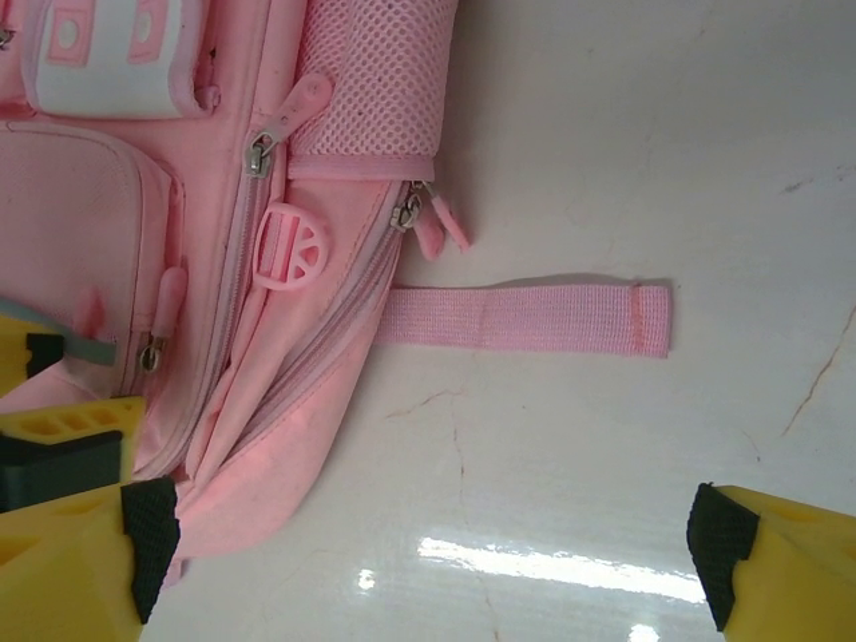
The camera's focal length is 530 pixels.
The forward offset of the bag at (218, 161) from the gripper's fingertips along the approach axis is 15.2 cm.
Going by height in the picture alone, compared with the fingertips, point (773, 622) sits lower.
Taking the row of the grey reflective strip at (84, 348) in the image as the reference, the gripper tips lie below it.
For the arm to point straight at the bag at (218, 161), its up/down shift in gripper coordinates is 3.4 cm up.
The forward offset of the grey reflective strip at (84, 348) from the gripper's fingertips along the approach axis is 12.8 cm.
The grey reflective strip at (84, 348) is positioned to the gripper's left.
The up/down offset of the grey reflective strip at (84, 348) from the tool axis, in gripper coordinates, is 4.1 cm down.
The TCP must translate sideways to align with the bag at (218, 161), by 8.8 cm to the left.
